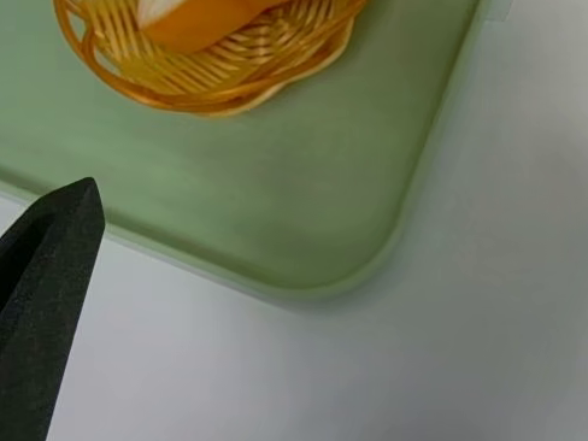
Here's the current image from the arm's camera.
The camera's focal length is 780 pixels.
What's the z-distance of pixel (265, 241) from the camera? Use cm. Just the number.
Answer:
26.2
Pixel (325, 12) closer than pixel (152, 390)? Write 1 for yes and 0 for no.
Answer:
1
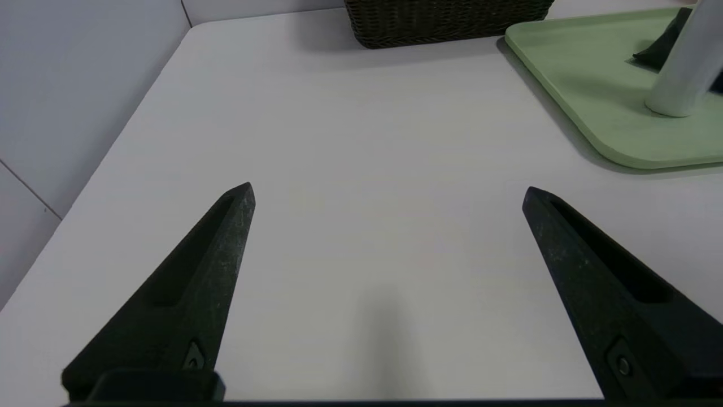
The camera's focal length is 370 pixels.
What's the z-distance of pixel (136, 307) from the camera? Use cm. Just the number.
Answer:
7.2
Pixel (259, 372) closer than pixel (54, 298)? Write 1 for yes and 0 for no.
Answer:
1
